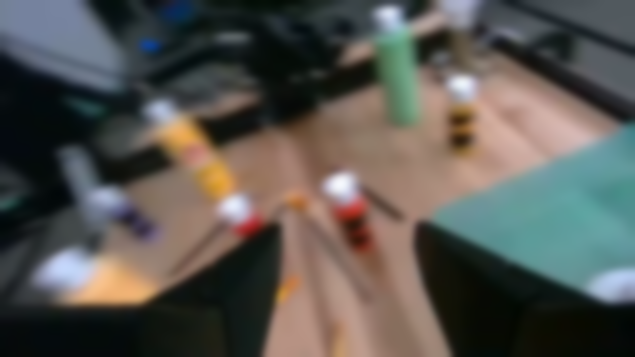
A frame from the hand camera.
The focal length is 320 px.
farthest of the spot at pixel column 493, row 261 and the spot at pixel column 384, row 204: the spot at pixel column 384, row 204
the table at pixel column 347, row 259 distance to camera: 368 mm
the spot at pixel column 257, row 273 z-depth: 76 mm
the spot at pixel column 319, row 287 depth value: 354 mm
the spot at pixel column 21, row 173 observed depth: 722 mm
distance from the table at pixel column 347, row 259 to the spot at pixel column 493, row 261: 302 mm
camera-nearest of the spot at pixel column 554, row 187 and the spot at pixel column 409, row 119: the spot at pixel column 554, row 187
